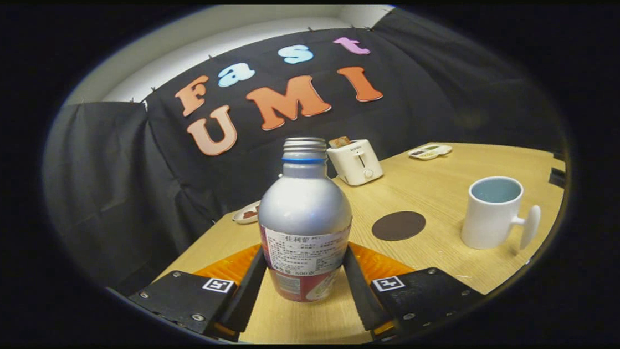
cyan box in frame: No.
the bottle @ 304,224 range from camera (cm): 9.6
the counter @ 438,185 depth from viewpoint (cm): 31.7
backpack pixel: Not in frame.
